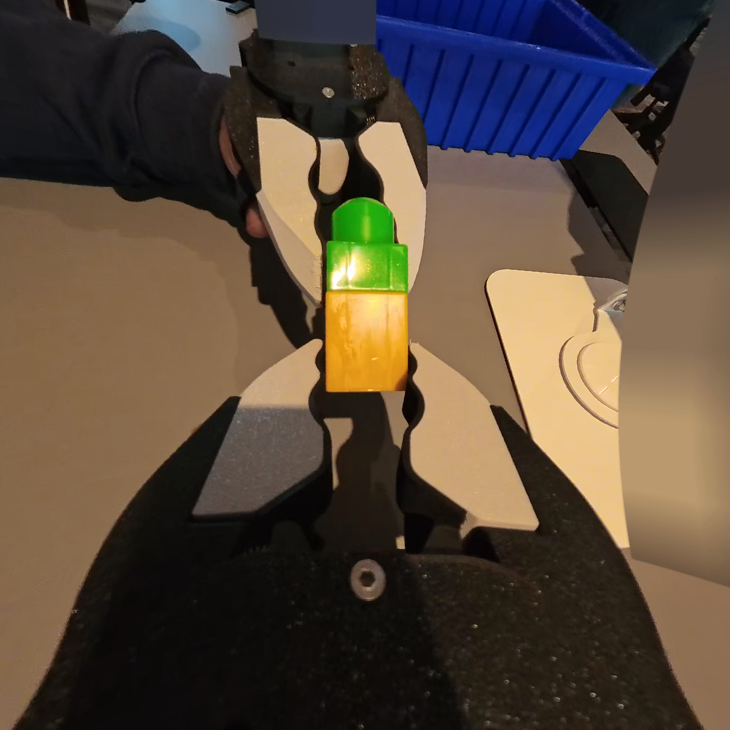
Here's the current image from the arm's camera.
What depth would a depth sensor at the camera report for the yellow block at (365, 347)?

approx. 116 millimeters

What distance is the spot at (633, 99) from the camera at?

approx. 2085 millimeters

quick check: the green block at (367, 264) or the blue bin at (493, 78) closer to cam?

the green block

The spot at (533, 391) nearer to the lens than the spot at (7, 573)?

no

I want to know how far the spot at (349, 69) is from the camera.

approx. 158 millimeters

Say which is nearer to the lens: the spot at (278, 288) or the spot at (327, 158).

the spot at (327, 158)

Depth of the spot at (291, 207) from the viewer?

approx. 133 millimeters

